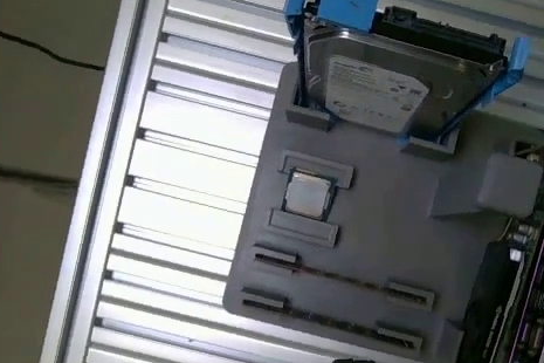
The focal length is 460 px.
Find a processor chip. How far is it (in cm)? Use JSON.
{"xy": [309, 193], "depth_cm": 36.0}
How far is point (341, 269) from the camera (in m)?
0.37
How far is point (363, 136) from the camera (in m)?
0.37
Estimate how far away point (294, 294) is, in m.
0.37
